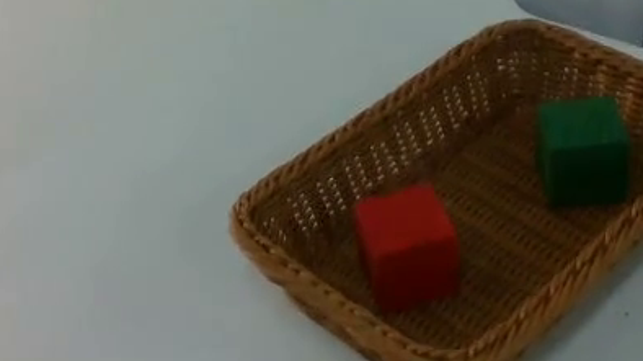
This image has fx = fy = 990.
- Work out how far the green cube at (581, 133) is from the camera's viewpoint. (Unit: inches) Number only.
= 24
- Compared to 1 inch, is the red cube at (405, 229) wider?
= yes
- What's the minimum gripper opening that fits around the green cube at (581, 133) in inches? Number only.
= 2
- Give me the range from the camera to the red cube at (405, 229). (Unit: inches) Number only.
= 22
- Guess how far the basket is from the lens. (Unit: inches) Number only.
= 27
